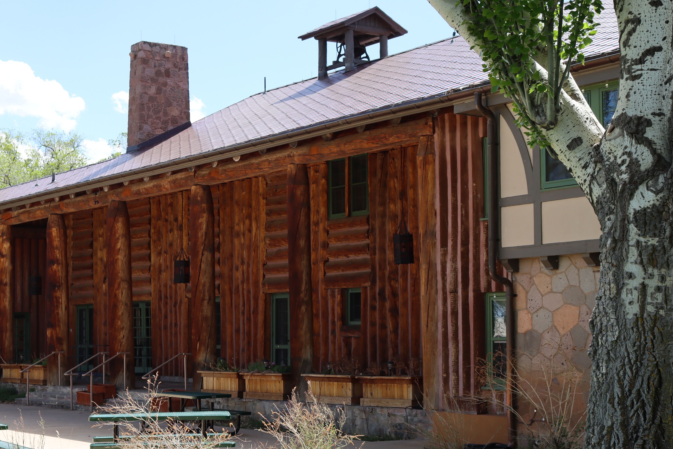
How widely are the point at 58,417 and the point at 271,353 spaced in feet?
14.2

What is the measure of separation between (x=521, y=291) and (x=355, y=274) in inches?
190

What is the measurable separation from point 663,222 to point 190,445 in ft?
15.1

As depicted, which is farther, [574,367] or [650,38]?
[574,367]

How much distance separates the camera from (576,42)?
6.55 meters

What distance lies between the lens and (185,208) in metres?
20.2

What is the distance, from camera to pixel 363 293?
1564 cm

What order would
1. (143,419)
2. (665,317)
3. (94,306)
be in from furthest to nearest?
(94,306) → (143,419) → (665,317)

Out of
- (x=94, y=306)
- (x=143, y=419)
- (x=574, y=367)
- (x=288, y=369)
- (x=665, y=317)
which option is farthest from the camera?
(x=94, y=306)

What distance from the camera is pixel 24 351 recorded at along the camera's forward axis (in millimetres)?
25643

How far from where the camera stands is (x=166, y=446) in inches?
316

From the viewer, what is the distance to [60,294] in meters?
20.4

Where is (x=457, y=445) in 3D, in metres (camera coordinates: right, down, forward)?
(1.25, 2.29, 9.26)

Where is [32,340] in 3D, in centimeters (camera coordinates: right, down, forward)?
(-892, 340, 2556)

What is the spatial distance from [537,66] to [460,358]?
6493 mm

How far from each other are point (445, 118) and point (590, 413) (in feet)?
24.0

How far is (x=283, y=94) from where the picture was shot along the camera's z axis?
2074 centimetres

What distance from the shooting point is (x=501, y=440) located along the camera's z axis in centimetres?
1134

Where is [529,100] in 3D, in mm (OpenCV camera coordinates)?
(1334, -852, 6313)

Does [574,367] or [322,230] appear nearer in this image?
[574,367]

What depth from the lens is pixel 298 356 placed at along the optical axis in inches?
578

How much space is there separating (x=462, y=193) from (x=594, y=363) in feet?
21.5

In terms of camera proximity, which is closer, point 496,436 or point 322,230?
point 496,436
